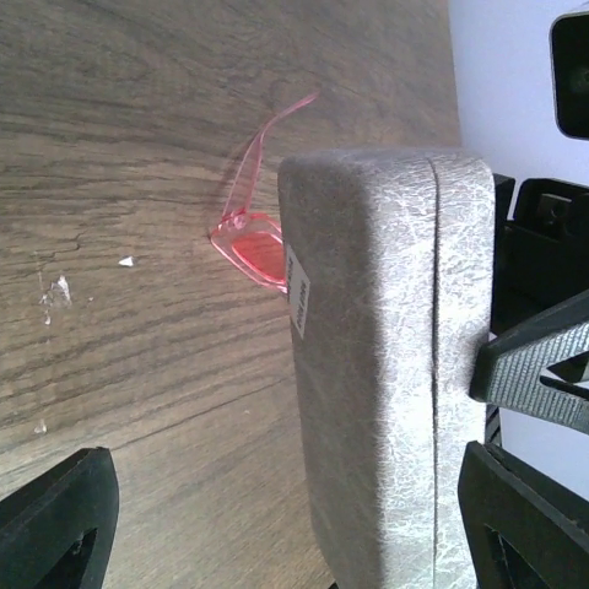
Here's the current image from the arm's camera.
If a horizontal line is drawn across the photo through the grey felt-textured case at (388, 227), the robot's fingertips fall below it.
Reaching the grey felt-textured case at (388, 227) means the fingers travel 2cm right, 4cm up and 3cm forward.
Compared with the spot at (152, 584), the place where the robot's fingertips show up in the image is higher.
